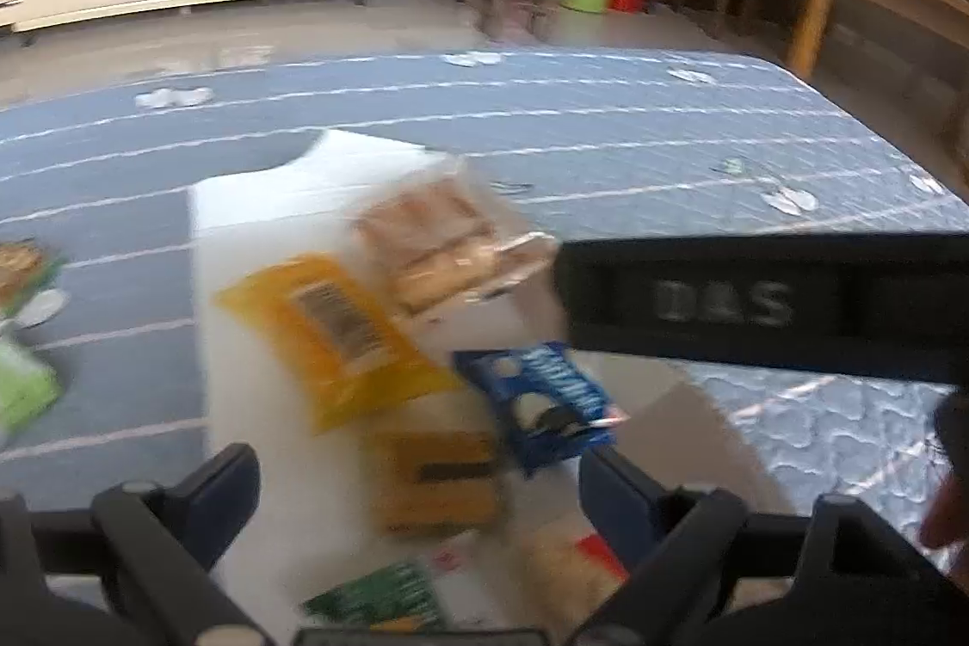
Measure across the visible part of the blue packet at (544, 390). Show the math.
True size ~ 4.4 cm
Edges: (494, 420), (581, 369)
Size in pixels = sqrt((581 - 494)**2 + (420 - 369)**2) = 101 px
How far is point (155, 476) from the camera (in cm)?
24.6
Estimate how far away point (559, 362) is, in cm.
27.4
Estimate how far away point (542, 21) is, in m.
2.291
